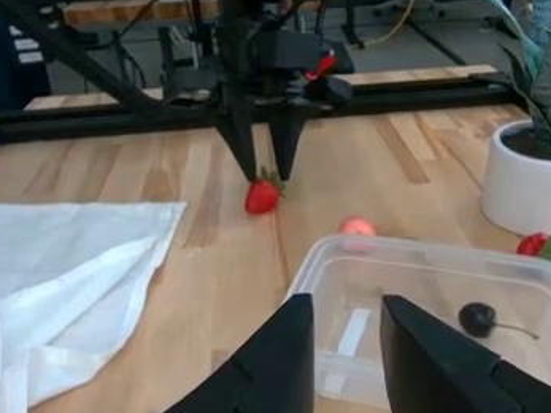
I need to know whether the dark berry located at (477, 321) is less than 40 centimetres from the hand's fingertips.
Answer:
yep
